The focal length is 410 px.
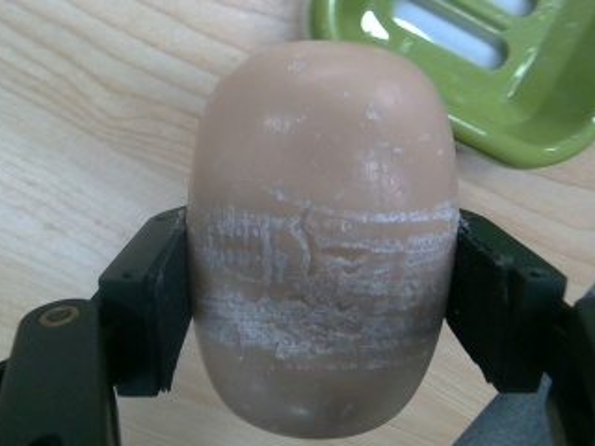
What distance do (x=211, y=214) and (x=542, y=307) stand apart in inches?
2.32

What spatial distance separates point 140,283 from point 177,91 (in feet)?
0.296

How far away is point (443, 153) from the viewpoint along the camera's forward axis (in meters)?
0.073

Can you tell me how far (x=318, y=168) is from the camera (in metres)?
0.065

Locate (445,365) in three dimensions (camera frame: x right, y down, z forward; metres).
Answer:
(0.069, 0.066, 0.189)

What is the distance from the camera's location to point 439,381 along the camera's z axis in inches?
7.54

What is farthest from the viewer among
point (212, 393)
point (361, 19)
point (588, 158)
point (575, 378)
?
point (212, 393)

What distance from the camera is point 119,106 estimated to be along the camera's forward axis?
13.5 centimetres

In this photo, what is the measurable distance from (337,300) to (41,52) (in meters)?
0.126

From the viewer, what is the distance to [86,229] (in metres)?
0.152

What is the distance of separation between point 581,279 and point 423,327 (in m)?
0.137

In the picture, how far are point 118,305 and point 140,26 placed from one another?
10.0 cm

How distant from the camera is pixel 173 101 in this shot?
0.442 feet

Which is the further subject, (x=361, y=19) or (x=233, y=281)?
(x=361, y=19)

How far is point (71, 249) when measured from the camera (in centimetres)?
15.5

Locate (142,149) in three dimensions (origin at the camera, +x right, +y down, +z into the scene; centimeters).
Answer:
(-5.4, -2.6, 14.1)

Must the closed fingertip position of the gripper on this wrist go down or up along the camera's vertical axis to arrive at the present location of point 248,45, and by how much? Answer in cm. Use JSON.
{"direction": "up", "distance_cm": 6.4}

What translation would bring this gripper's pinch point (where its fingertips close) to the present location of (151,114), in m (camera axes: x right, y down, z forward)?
(-0.057, -0.043, 0.023)

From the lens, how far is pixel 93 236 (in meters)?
0.154

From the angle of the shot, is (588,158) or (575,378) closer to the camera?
(575,378)

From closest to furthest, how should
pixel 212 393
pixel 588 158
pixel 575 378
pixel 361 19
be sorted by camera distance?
pixel 575 378 < pixel 361 19 < pixel 588 158 < pixel 212 393

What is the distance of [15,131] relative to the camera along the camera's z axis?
0.446 ft

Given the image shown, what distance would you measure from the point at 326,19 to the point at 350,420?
0.093m

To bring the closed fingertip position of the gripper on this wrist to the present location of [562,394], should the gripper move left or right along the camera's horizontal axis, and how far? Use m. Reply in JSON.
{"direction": "right", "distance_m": 0.036}

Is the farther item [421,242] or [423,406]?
[423,406]

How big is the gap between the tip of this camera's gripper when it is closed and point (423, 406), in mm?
129

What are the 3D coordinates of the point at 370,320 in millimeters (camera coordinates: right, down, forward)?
(13, 18, 74)
